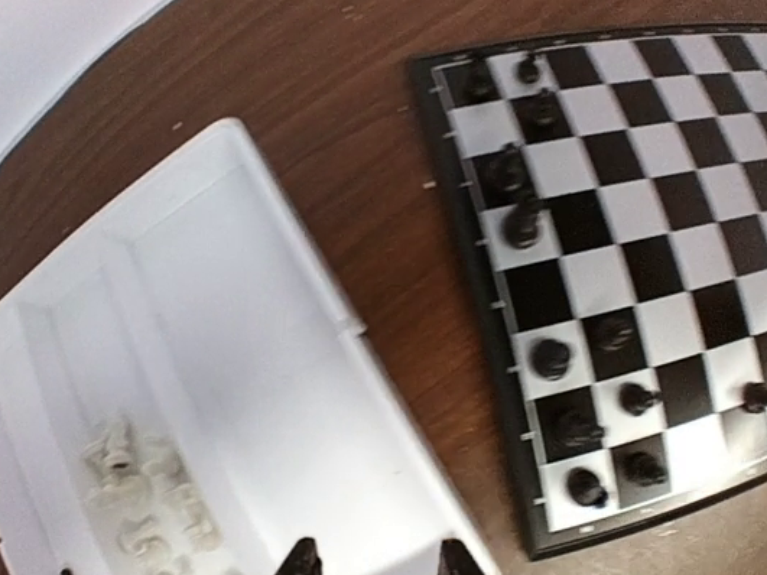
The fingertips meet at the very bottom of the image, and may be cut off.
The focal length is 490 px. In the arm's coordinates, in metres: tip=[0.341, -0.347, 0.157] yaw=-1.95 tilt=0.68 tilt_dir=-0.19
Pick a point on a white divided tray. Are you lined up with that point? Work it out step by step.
White divided tray: at (187, 327)
Where the gripper would land, going straight down: (424, 485)
Error right in the image ≈ -0.133 m
Error up in the image ≈ 0.083 m
Image right, in the arm's axes = (cos(yaw), sin(yaw)) = (cos(-1.95), sin(-1.95)) = (-0.370, -0.929)
Image up, in the arm's axes = (-sin(yaw), cos(yaw)) = (0.929, -0.370)
Move = error right × image right + error up × image up = -0.133 × (-0.370, -0.929) + 0.083 × (0.929, -0.370) = (0.126, 0.093) m
Goal = tip + move = (0.341, -0.347) + (0.126, 0.093) = (0.467, -0.254) m
Length of the move = √(0.126² + 0.093²) = 0.157 m
Lined up (within 0.02 m)? 0.157 ≥ 0.02, so no
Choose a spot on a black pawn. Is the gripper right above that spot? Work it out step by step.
Black pawn: at (585, 489)
Where the gripper would land, going straight down: (424, 485)
Error right in the image ≈ 0.076 m
Error up in the image ≈ -0.002 m
Image right, in the arm's axes = (cos(yaw), sin(yaw)) = (cos(-1.95), sin(-1.95)) = (-0.370, -0.929)
Image up, in the arm's axes = (-sin(yaw), cos(yaw)) = (0.929, -0.370)
Move = error right × image right + error up × image up = 0.076 × (-0.370, -0.929) + (-0.002) × (0.929, -0.370) = (-0.030, -0.070) m
Goal = tip + move = (0.341, -0.347) + (-0.030, -0.070) = (0.311, -0.417) m
Length of the move = √((-0.030)² + (-0.070)²) = 0.076 m
Lined up (within 0.02 m)? 0.076 ≥ 0.02, so no
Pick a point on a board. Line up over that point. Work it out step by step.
Board: at (675, 168)
Where the gripper would land, going straight down: (424, 485)
Error right in the image ≈ 0.144 m
Error up in the image ≈ 0.157 m
Image right, in the arm's axes = (cos(yaw), sin(yaw)) = (cos(-1.95), sin(-1.95)) = (-0.370, -0.929)
Image up, in the arm's axes = (-sin(yaw), cos(yaw)) = (0.929, -0.370)
Move = error right × image right + error up × image up = 0.144 × (-0.370, -0.929) + 0.157 × (0.929, -0.370) = (0.093, -0.192) m
Goal = tip + move = (0.341, -0.347) + (0.093, -0.192) = (0.434, -0.539) m
Length of the move = √(0.093² + (-0.192)²) = 0.213 m
Lined up to begin with (within 0.02 m)? 0.213 ≥ 0.02, so no
